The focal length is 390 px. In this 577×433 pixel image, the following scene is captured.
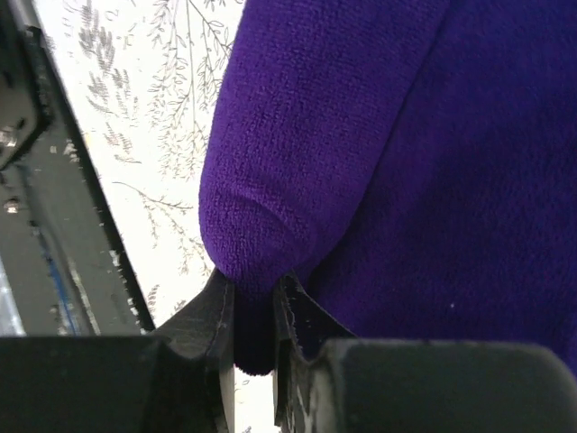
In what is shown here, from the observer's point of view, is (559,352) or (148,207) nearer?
(559,352)

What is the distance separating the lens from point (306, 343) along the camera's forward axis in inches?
2.90

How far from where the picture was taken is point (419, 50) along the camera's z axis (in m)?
0.128

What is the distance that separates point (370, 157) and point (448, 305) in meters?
0.055

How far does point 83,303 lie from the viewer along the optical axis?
0.792 feet

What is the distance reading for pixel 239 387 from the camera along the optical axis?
0.069 metres

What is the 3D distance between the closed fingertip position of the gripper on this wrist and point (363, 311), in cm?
4.3

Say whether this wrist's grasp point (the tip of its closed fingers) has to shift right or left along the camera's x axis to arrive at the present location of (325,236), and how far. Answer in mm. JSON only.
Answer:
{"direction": "right", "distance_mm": 24}

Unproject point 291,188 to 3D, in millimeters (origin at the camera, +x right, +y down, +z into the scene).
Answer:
(1, -8, 119)

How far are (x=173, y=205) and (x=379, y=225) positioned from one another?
113 millimetres

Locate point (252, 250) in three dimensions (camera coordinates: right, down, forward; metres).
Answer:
(-0.011, 0.010, 0.114)

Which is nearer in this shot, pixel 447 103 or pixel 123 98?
pixel 447 103

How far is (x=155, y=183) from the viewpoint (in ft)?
0.689

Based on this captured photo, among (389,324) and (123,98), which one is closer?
(389,324)

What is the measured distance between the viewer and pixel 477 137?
0.128 meters

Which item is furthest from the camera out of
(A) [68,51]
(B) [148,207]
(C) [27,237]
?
(C) [27,237]

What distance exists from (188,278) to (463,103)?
14.8 centimetres

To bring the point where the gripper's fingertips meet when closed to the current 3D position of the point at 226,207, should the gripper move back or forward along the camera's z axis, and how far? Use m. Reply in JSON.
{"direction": "back", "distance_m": 0.032}

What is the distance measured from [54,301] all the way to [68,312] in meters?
0.015

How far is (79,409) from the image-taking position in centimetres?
2.9

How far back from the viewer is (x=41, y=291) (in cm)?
25.7

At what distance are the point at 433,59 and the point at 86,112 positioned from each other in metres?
0.200

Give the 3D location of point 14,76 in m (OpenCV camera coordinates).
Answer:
(-0.185, -0.095, 0.249)

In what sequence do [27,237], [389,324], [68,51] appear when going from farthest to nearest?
[27,237], [68,51], [389,324]

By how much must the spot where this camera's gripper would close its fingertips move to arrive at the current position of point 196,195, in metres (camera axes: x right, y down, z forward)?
(-0.035, -0.030, 0.049)

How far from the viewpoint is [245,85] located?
0.387 feet

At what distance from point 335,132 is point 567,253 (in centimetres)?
7.6
